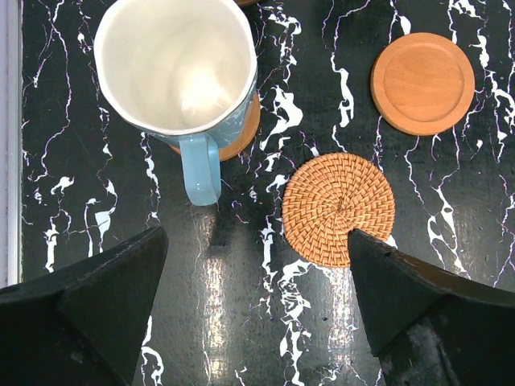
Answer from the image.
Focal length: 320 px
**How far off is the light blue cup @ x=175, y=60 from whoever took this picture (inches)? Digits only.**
9.0

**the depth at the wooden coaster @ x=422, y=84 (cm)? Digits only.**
27.2

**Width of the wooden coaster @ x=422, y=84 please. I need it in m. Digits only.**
0.091

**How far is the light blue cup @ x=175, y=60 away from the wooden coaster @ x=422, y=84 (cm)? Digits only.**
20.9

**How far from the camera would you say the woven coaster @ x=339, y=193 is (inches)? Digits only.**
10.6

